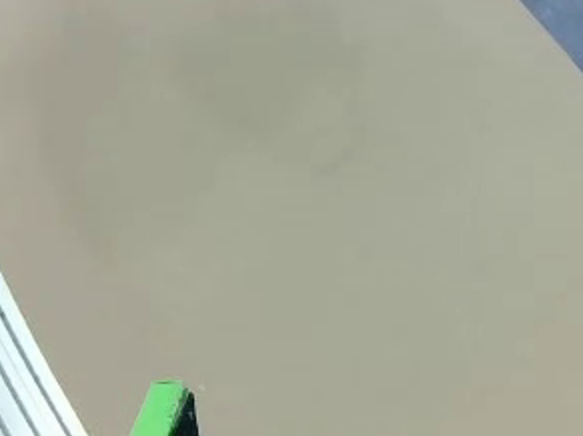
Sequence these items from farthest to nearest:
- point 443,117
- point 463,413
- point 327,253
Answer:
1. point 443,117
2. point 327,253
3. point 463,413

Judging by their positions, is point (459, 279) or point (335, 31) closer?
point (459, 279)

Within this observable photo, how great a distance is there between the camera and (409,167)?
67.0cm

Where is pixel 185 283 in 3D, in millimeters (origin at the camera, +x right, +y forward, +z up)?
(-93, 624, -56)

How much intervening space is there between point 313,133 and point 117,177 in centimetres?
18.8

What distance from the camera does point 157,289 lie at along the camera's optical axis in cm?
62.2

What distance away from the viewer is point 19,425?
0.708 meters

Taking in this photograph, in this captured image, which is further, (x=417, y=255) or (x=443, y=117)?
(x=443, y=117)

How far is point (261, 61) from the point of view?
0.704m

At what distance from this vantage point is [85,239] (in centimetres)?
63.6

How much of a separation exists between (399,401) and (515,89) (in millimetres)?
337

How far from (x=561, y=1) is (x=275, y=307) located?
159.1cm

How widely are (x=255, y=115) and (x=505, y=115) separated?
0.247m

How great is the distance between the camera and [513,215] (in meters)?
0.656

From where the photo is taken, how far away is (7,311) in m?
0.752

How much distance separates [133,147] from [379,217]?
0.780 feet

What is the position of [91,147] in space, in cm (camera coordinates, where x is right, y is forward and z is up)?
(-19.0, 66.7, 6.6)

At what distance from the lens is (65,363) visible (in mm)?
596

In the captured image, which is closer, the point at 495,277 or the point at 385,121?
the point at 495,277

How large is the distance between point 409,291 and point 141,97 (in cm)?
31.3

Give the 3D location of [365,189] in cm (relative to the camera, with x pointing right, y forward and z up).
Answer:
(6.7, 66.0, 2.7)

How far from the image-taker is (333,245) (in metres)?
0.641

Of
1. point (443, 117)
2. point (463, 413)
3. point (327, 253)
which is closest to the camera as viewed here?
point (463, 413)
